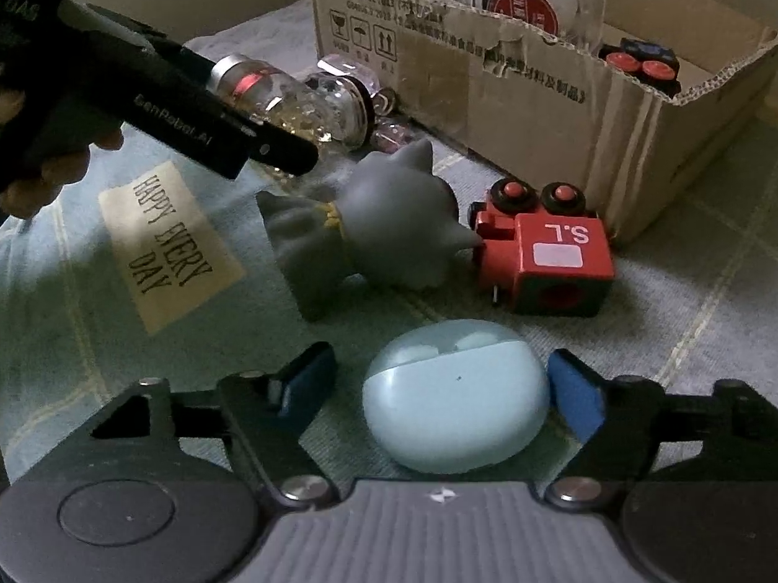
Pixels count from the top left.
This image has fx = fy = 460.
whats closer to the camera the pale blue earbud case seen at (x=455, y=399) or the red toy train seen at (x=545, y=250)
pale blue earbud case
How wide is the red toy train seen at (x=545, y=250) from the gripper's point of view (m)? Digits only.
0.05
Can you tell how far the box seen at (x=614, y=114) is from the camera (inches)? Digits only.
6
